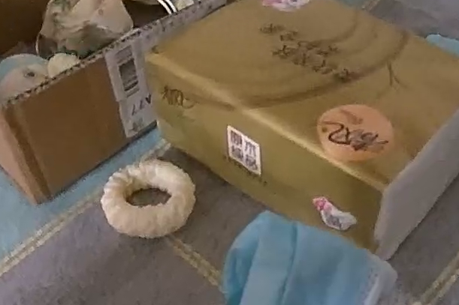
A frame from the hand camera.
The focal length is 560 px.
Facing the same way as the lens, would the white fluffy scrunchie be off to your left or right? Left
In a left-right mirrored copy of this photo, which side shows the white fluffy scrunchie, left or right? Right
